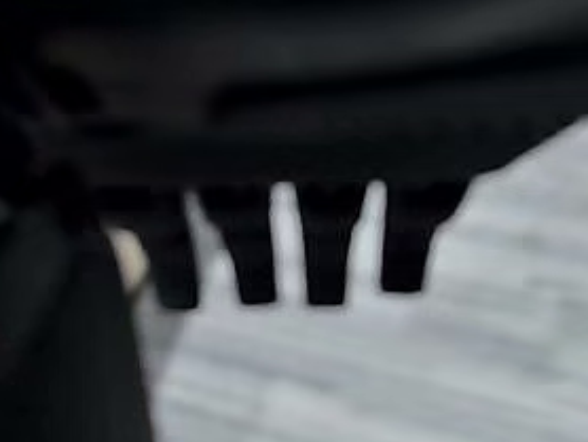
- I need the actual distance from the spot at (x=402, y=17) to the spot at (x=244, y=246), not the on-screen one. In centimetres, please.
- Close to 8.0 cm.
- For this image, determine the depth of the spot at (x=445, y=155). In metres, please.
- It's 0.071 m away.
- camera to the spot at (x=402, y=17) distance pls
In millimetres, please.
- Around 52 mm.
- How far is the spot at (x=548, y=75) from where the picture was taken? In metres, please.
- Close to 0.058 m.
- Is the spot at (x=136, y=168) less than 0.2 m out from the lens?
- yes
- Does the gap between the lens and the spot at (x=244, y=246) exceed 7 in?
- no
